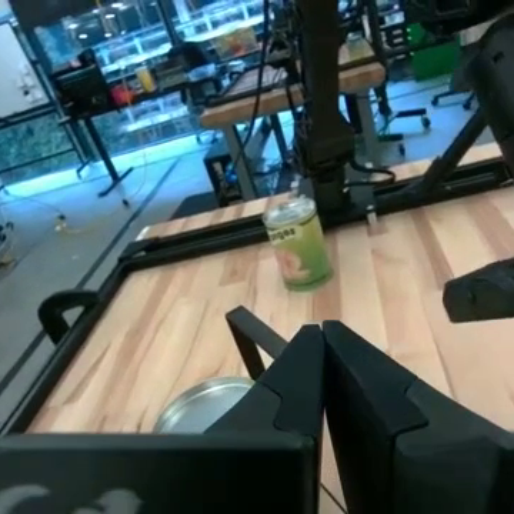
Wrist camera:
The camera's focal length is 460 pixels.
Measured side to side, is the small can @ <291, 219> larger than 1 in?
Yes.

What's the span of the small can @ <291, 219> along its longest direction? Use inches. No need to be exact. Tell me briefly.
Approximately 4 in.

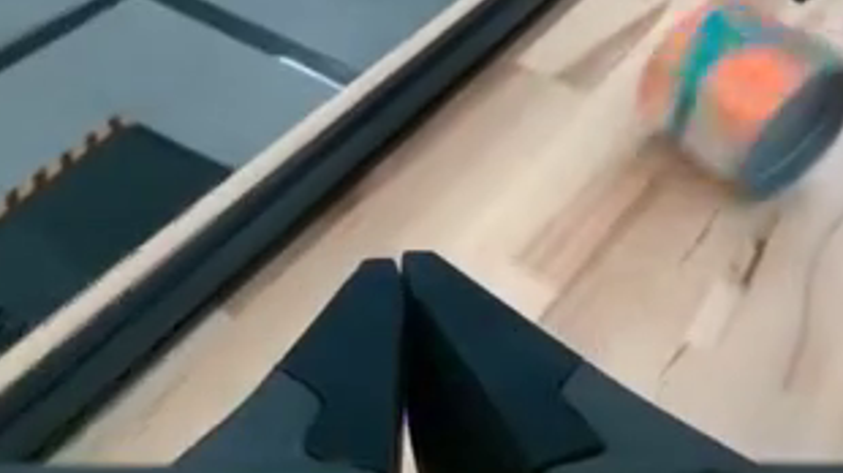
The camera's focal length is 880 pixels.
Measured side to side, is the can larger than 2 in?
Yes.

